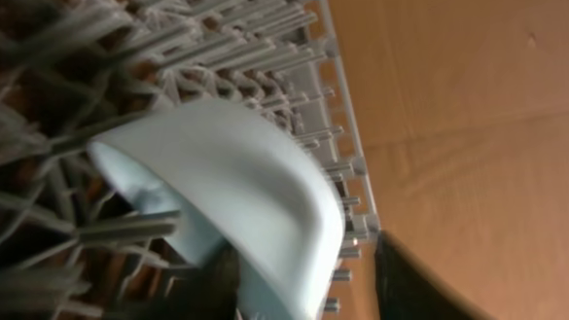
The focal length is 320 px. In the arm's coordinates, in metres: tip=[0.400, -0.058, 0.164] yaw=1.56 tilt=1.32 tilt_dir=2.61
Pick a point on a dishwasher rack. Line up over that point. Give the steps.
Dishwasher rack: at (124, 43)
Spot straight below the gripper: (13, 291)
Error right in the image ≈ -0.009 m (as if seen from straight overhead; perspective puts the point's pixel right of the landing spot)
Error up in the image ≈ 0.172 m
Image right, in the arm's axes = (cos(yaw), sin(yaw)) = (cos(1.56), sin(1.56)) = (0.011, 1.000)
Image up, in the arm's axes = (-sin(yaw), cos(yaw)) = (-1.000, 0.011)
Move = error right × image right + error up × image up = -0.009 × (0.011, 1.000) + 0.172 × (-1.000, 0.011) = (-0.172, -0.007) m
Target = tip + move = (0.400, -0.058) + (-0.172, -0.007) = (0.228, -0.065) m
Length of the move = √((-0.172)² + (-0.007)²) = 0.172 m
Already lined up (within 0.02 m)? 0.172 ≥ 0.02, so no
